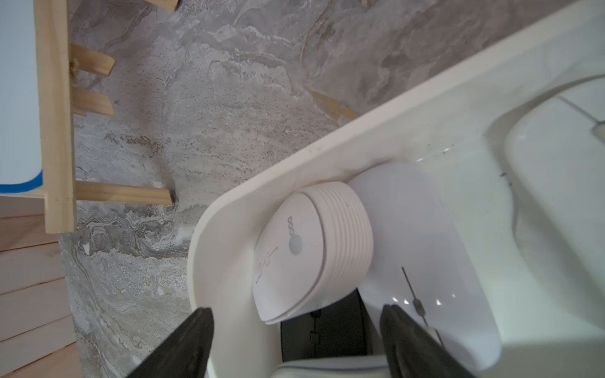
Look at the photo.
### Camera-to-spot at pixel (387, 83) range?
129mm

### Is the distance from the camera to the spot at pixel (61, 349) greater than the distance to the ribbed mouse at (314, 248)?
yes

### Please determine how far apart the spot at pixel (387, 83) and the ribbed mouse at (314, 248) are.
103mm

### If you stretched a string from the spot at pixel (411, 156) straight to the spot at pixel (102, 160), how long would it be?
355mm

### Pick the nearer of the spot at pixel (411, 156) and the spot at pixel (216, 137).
the spot at pixel (411, 156)

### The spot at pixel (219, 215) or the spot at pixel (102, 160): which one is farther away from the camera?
the spot at pixel (102, 160)

